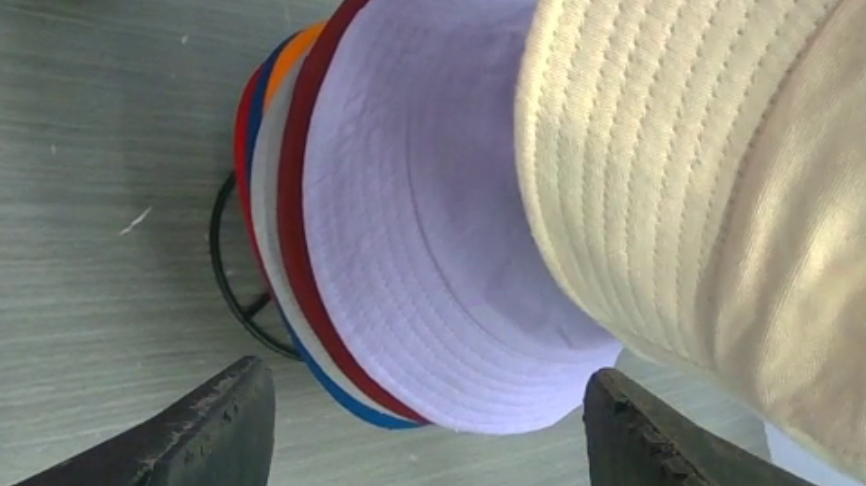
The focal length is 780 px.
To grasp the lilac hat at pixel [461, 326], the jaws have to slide right.
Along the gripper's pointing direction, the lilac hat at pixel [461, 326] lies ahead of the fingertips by 11 cm.
